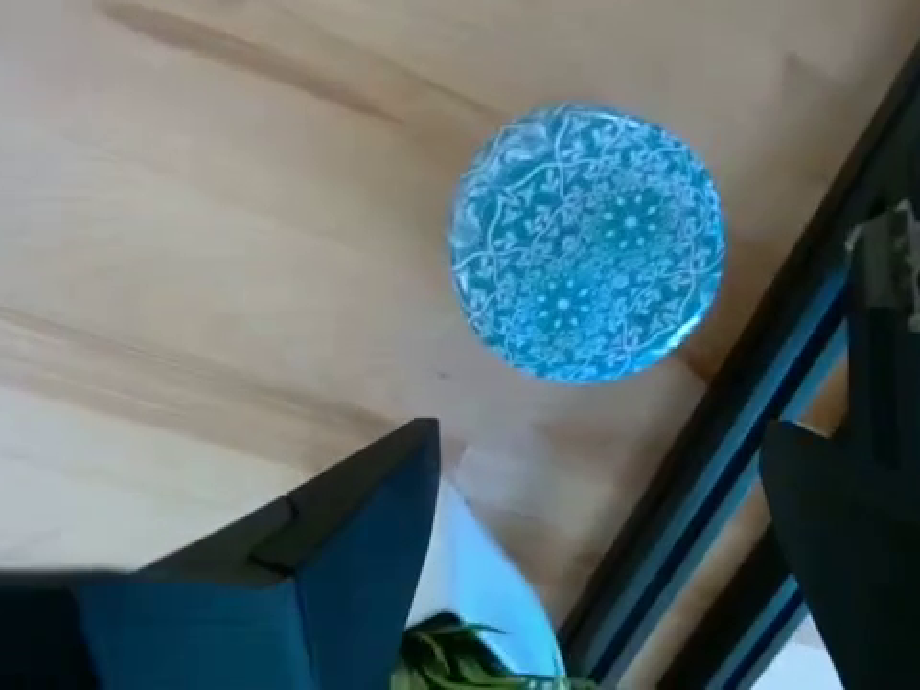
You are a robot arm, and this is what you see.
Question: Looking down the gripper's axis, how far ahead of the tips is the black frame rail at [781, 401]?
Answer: Around 7.2 centimeters.

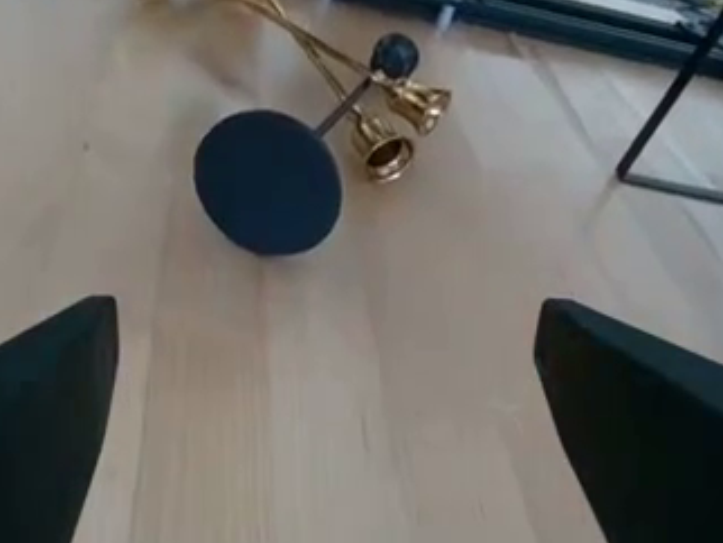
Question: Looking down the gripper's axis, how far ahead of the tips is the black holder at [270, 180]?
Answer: Around 20.5 centimeters.

